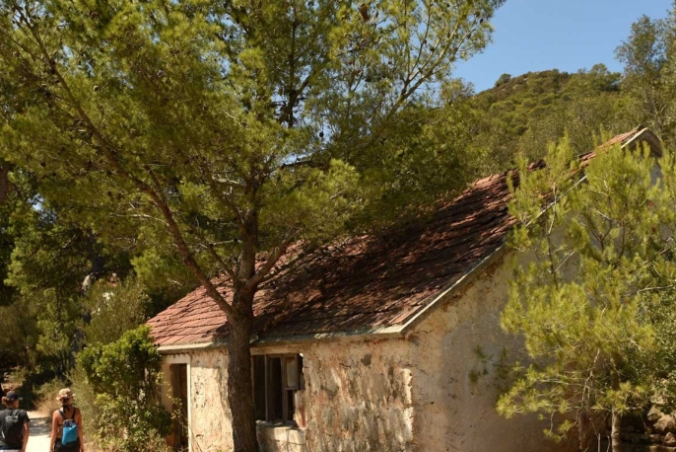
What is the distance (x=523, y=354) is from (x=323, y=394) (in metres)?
2.68

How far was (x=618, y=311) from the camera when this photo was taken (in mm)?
6396

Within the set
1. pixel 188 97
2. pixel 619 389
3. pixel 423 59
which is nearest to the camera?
pixel 619 389

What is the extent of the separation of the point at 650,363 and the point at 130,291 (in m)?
16.7

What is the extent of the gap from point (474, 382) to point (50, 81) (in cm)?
641

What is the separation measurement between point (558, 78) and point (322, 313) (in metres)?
60.5

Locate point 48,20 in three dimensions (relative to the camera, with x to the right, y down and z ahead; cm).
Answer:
(-351, -249, 855)

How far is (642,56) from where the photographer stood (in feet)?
85.2

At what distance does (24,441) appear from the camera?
10.5m

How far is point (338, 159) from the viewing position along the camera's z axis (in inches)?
354

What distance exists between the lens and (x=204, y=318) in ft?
45.0

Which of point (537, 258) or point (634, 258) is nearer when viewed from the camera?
point (634, 258)

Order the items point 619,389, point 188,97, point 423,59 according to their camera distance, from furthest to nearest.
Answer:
point 423,59 → point 188,97 → point 619,389

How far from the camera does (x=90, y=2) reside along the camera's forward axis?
8455 millimetres

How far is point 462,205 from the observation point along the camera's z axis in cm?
1123

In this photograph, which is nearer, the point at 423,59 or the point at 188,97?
the point at 188,97

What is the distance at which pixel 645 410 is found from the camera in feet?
26.7

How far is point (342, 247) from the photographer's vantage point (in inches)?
488

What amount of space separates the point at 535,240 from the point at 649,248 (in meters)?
1.14

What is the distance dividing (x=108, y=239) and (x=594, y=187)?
6.60 metres

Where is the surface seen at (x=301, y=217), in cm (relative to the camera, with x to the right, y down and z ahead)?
(-46, -10, 867)

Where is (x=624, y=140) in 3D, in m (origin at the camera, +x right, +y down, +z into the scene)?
(3.82, -1.13, 9.18)

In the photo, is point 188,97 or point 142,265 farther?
point 142,265
